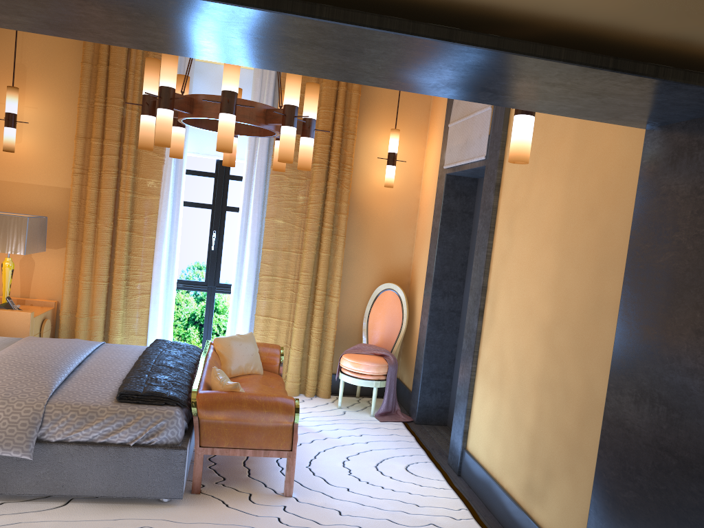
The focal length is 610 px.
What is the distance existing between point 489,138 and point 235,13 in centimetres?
304

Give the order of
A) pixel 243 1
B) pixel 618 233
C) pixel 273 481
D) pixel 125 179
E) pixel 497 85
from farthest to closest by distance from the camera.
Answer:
pixel 125 179 → pixel 273 481 → pixel 618 233 → pixel 497 85 → pixel 243 1

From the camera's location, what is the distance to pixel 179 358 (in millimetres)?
4182

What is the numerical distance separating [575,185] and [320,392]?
3343mm

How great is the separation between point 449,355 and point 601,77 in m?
3.81

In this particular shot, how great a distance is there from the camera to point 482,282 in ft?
13.5

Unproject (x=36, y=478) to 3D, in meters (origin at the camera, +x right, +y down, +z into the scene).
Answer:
(-1.64, 1.05, 3.18)

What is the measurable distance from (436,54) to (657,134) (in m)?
1.05

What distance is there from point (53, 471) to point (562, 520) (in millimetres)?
2603

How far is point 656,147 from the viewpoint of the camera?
7.24 feet

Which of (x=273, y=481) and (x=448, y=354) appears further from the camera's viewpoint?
(x=448, y=354)

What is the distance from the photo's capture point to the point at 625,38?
63.4 inches

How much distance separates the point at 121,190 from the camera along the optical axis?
17.2 feet

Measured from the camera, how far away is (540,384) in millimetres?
3302

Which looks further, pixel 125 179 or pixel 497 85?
pixel 125 179

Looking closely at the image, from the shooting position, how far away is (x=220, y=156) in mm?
5774

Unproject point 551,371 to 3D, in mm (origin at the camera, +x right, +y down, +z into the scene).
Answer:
(1049, 498, 3202)

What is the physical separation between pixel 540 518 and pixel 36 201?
4.73 metres

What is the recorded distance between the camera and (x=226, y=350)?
4.64 m

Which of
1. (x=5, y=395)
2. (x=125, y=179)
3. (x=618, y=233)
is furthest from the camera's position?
(x=125, y=179)

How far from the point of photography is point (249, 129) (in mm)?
3999

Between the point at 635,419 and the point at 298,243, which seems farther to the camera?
the point at 298,243

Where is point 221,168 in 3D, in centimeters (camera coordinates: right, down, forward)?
(-125, -103, 580)
